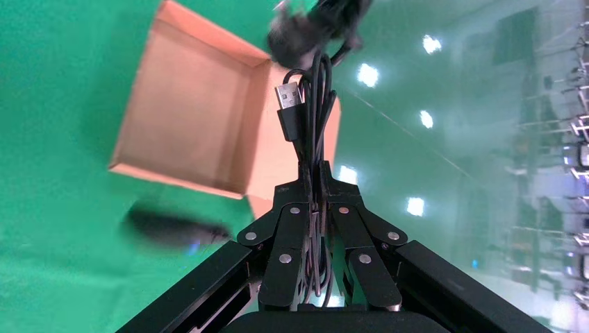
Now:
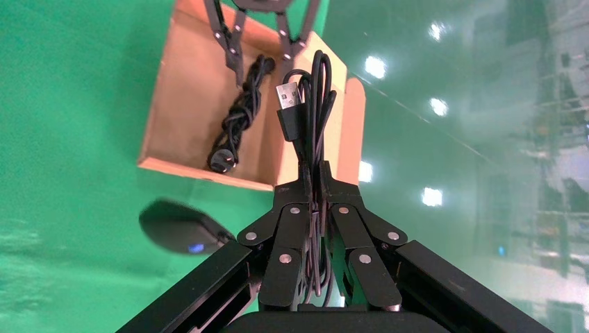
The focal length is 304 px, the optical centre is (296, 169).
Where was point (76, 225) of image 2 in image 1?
[41, 226]
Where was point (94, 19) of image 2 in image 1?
[72, 24]
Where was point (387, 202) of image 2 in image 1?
hidden
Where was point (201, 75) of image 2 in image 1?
[178, 83]
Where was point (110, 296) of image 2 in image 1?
[71, 296]
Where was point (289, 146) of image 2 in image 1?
[262, 157]
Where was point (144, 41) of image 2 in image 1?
[122, 48]
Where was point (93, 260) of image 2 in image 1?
[57, 261]
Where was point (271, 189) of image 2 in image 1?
[240, 197]
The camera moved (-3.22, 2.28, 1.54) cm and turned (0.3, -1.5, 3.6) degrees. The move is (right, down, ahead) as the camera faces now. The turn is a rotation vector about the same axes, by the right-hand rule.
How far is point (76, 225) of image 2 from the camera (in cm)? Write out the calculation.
Same point in image 1: (41, 226)
Lens distortion: small
Without the rotation = (41, 226) rotated by (-0.3, 1.5, -3.6) degrees = (58, 242)
Parallax in x = 58 - 76 = -18 px
Pixels from centre = 58 - 296 = -238 px
Depth = (focal length · move right - pixels from centre · move ahead) / parallax = (304 · (-3.22) - (-238) · 1.54) / (-18) = (-978.88 - (-366.52)) / (-18) = -612.36 / (-18) = 34.0 cm
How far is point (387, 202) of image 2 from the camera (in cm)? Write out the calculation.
Same point in image 1: hidden, so can't triangulate
Depth ≈ 72.9 cm
